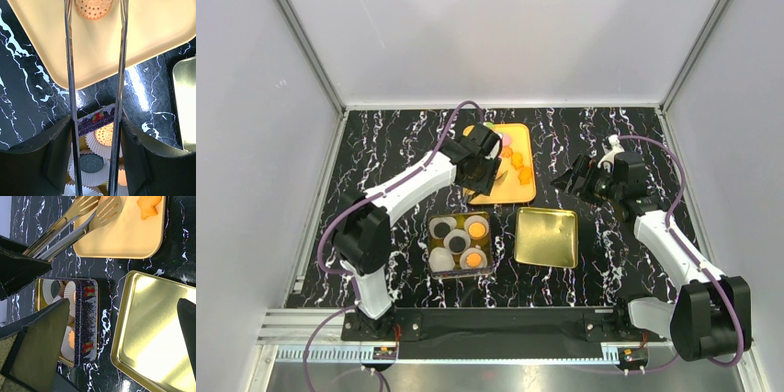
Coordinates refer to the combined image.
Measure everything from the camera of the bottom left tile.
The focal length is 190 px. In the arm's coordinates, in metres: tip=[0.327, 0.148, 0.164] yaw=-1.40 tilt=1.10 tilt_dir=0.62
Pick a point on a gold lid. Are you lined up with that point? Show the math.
Gold lid: pixel (172, 339)
Spot straight below the gripper: (194, 295)
Offset right in the image ≈ -0.036 m
Offset up in the image ≈ -0.066 m
Image right, in the arm's axes = (cos(yaw), sin(yaw)) = (cos(-1.40), sin(-1.40)) = (0.170, -0.985)
Image up, in the arm's axes = (-sin(yaw), cos(yaw)) = (0.985, 0.170)
Move = offset right × image right + offset up × image up = -0.036 × (0.170, -0.985) + (-0.066) × (0.985, 0.170) = (-0.071, 0.024) m
New position = tip + move = (0.327, 0.148) + (-0.071, 0.024) = (0.256, 0.172) m
Length of the move = √((-0.071)² + 0.024²) = 0.075 m
Lined up (within 0.02 m)? 0.075 ≥ 0.02, so no
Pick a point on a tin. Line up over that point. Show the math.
Tin: pixel (85, 324)
Spot straight below the gripper: (194, 295)
Offset right in the image ≈ -0.200 m
Offset up in the image ≈ -0.058 m
Image right, in the arm's axes = (cos(yaw), sin(yaw)) = (cos(-1.40), sin(-1.40)) = (0.170, -0.985)
Image up, in the arm's axes = (-sin(yaw), cos(yaw)) = (0.985, 0.170)
Move = offset right × image right + offset up × image up = -0.200 × (0.170, -0.985) + (-0.058) × (0.985, 0.170) = (-0.091, 0.187) m
New position = tip + move = (0.327, 0.148) + (-0.091, 0.187) = (0.236, 0.335) m
Length of the move = √((-0.091)² + 0.187²) = 0.208 m
Lined up before the move (within 0.02 m)? 0.208 ≥ 0.02, so no
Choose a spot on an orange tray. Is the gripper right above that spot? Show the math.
Orange tray: pixel (123, 236)
Spot straight below the gripper: (194, 295)
Offset right in the image ≈ -0.123 m
Offset up in the image ≈ 0.103 m
Image right, in the arm's axes = (cos(yaw), sin(yaw)) = (cos(-1.40), sin(-1.40)) = (0.170, -0.985)
Image up, in the arm's axes = (-sin(yaw), cos(yaw)) = (0.985, 0.170)
Move = offset right × image right + offset up × image up = -0.123 × (0.170, -0.985) + 0.103 × (0.985, 0.170) = (0.081, 0.139) m
New position = tip + move = (0.327, 0.148) + (0.081, 0.139) = (0.408, 0.287) m
Length of the move = √(0.081² + 0.139²) = 0.161 m
Lined up (within 0.02 m)? 0.161 ≥ 0.02, so no
